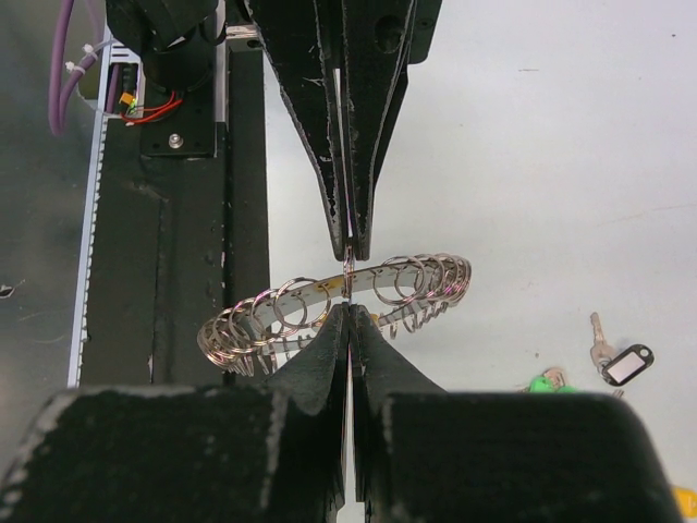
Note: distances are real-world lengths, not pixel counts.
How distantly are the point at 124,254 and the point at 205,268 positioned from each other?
0.07 m

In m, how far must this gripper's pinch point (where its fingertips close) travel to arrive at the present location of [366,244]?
0.03

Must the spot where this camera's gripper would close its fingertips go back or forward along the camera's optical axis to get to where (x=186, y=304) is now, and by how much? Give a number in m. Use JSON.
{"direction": "forward", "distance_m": 0.235}

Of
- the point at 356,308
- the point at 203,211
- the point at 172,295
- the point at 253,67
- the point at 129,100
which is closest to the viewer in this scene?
the point at 356,308

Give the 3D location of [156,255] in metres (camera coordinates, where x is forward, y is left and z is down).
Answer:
(0.394, 0.183, -0.008)

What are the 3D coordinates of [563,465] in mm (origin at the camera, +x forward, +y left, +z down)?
(31, -15, 15)

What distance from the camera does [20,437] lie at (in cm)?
34.2

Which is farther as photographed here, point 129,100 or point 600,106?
point 600,106

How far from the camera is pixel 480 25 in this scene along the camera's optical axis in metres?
0.52

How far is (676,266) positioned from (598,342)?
133 mm

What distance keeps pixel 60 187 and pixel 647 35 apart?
2.331 ft

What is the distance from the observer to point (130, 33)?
0.35 meters

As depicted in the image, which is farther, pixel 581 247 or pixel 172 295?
pixel 581 247

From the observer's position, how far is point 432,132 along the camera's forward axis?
46.7 cm

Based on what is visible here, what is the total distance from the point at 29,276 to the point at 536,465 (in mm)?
464

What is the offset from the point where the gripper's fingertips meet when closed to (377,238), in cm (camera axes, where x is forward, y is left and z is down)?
(27.3, -2.5, -4.3)

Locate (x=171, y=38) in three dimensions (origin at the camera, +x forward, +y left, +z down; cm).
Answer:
(35.5, 15.3, -19.0)

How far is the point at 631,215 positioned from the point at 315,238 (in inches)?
13.53

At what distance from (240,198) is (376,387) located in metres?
0.38

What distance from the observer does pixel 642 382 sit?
40.4 cm

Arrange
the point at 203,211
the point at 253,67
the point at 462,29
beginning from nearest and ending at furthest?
1. the point at 203,211
2. the point at 253,67
3. the point at 462,29

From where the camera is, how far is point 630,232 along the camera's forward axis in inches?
17.83

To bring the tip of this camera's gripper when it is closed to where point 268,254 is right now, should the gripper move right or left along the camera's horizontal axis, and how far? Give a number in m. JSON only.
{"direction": "left", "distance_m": 0.081}

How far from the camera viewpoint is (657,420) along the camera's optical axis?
39.4cm

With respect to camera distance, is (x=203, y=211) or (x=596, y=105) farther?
(x=596, y=105)

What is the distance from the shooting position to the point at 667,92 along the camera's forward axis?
51.7cm

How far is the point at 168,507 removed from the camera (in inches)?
1.15
